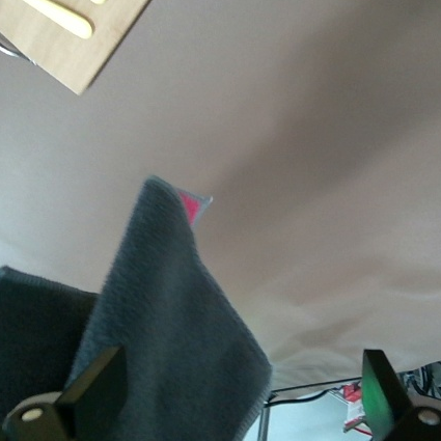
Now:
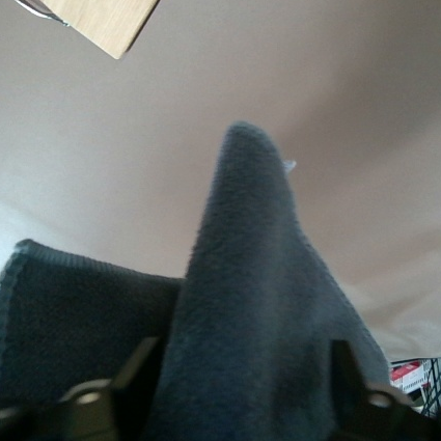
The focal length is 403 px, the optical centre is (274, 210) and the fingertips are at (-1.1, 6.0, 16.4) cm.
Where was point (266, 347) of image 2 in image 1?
[153, 351]
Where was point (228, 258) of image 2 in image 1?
[129, 285]
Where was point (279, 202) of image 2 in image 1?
[178, 242]
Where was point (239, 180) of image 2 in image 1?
[145, 224]
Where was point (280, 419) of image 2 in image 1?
[164, 404]
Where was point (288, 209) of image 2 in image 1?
[188, 246]
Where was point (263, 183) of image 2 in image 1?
[164, 227]
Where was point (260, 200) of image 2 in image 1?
[161, 241]
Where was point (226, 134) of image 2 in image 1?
[143, 186]
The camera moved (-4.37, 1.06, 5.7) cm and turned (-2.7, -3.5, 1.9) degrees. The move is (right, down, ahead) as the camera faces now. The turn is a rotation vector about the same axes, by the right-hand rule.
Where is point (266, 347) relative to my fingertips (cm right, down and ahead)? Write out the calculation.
In image 1: (153, 351)
Lens distortion: small
With the camera's turn undone = (153, 351) rotated by (2.7, 3.5, -1.9) degrees = (185, 331)
Disparity in x = 185 − 266 = -81 px
Pixels from centre = 185 − 274 = -89 px
Depth = (focal length × move right − pixels from centre × move ahead) / disparity = (403 × (-4.37) − (-89) × 5.7) / (-81) = (-1761.11 − (-507.3)) / (-81) = -1253.81 / (-81) = 15.5 cm
Right of the camera = (x − centre x) × depth / focal length = (266 − 274) × 15.5 / 403 = -0.3 cm
Down from the camera = (y − centre y) × depth / focal length = (347 − 210) × 15.5 / 403 = 5.3 cm
From the fingertips = (right, down, depth) − fingertips = (-0.3, 5.3, 15.5) − (-1.1, 6.0, 16.4) = (0.8, -0.7, -0.9) cm
Would closing now pinch that exact spot? yes
